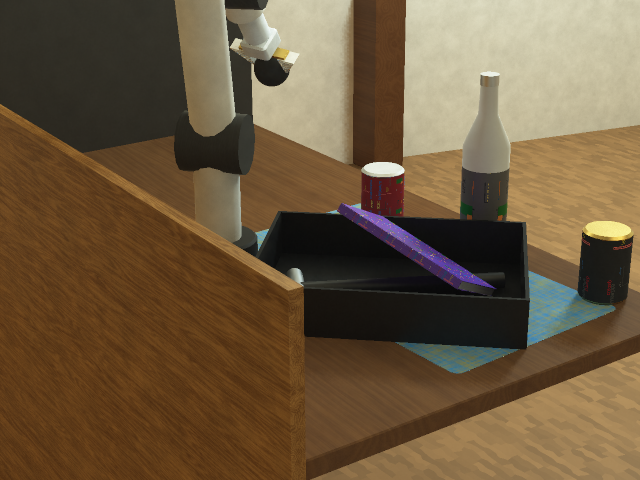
Which is the more faraway one, the ball at pixel <269, 72> or the bottle at pixel <486, 159>?
ball
Need depth of the book at pixel <417, 250> from the camera. In m, please. Leave out the unit.
1.71
What distance separates the point at <568, 474> from the camera? In m, please. Leave out the unit.
2.53
The can at pixel <605, 262> and the point at <459, 161>: which is further from the camera?
point at <459, 161>
